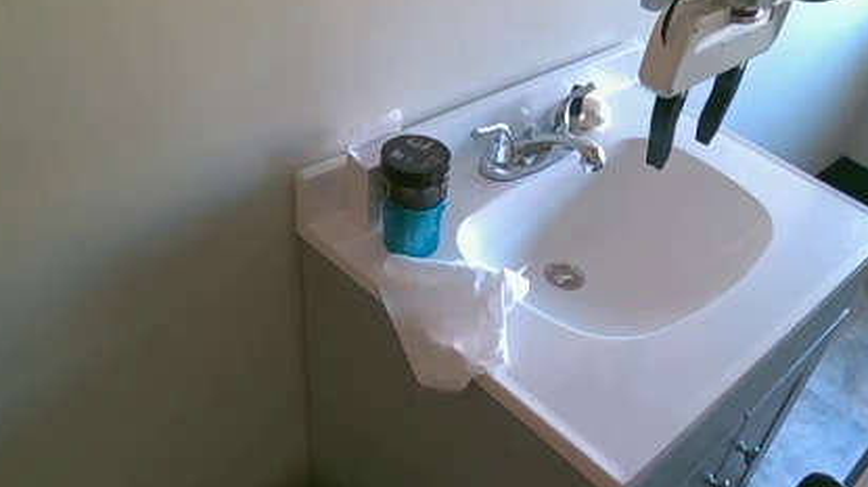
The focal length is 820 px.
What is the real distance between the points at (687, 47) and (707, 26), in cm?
2.9
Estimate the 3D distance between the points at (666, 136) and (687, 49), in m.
0.11
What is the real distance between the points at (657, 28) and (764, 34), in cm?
16.1
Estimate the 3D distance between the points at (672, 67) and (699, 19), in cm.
4.4
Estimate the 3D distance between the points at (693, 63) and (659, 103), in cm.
5.9
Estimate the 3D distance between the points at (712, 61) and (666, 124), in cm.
7.0
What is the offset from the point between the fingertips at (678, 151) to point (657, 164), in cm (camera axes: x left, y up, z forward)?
2.8, -1.8, -3.4
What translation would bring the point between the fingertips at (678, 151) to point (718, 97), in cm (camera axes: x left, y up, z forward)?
-3.8, 5.4, -1.3
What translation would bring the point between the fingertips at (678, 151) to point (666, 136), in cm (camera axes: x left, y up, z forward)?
2.6, 0.4, -6.3
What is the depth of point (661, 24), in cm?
70.2
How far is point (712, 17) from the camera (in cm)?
70.8
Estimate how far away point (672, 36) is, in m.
0.70
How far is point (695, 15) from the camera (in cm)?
69.2
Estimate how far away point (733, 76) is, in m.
0.82
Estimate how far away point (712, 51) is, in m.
0.74
